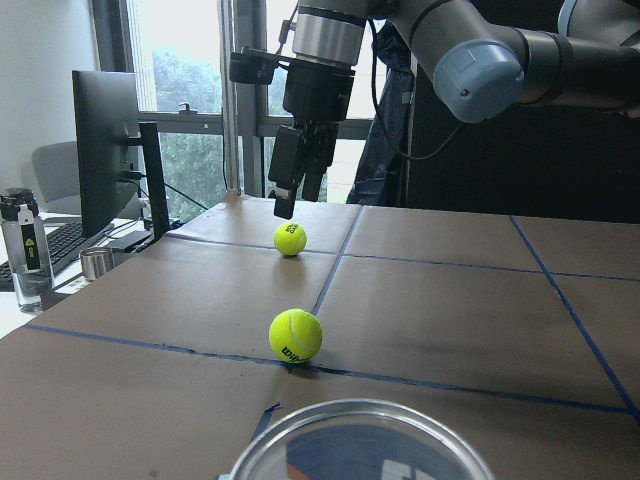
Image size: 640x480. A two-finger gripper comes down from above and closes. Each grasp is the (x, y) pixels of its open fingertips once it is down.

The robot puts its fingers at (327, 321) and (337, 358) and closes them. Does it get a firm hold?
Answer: No

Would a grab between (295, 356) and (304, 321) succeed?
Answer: Yes

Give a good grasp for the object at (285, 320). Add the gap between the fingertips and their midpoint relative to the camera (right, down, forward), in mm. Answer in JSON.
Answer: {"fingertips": [[265, 333], [326, 338]], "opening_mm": 79, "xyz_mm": [-31, 118, 589]}

